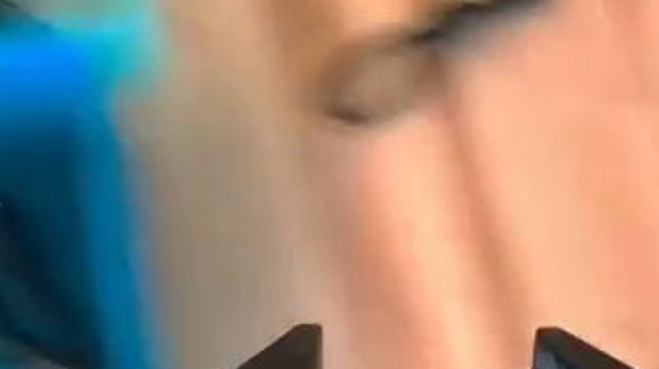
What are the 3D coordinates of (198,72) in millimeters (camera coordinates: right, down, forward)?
(-63, -54, 337)

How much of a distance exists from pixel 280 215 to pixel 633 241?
16.8 cm

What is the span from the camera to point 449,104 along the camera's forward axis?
329 mm

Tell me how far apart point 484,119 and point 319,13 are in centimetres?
10.0

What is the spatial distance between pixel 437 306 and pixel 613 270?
0.086 m

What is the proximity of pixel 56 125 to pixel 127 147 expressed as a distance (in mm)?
33

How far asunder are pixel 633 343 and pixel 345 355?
0.132 metres

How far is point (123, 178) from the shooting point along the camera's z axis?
12.52 inches

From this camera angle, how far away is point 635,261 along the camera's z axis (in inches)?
11.83

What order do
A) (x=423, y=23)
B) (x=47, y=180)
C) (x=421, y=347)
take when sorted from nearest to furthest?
(x=421, y=347), (x=47, y=180), (x=423, y=23)

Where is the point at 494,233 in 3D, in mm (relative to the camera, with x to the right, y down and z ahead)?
(78, 23, 307)

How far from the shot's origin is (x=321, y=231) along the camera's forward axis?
30.9 centimetres

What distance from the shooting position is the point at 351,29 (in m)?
0.343

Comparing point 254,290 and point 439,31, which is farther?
point 439,31

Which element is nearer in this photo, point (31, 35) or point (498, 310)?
point (31, 35)

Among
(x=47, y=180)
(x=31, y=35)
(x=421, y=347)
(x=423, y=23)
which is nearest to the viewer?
(x=31, y=35)

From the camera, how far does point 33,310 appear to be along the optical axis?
293 millimetres

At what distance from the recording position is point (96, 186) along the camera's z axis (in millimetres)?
316

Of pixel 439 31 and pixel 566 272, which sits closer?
pixel 566 272

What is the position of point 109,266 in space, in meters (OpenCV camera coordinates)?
(-0.098, 0.037, 0.304)

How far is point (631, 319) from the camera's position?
0.957ft

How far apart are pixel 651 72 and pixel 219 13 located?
222mm

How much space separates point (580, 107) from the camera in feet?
1.073
